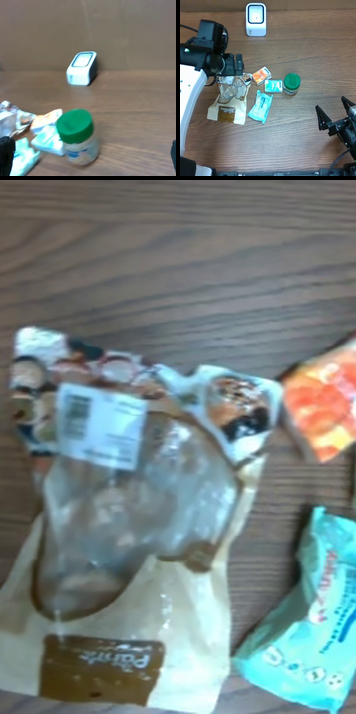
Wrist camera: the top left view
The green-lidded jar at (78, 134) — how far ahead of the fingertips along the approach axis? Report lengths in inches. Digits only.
4.9

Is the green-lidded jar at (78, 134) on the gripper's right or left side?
left

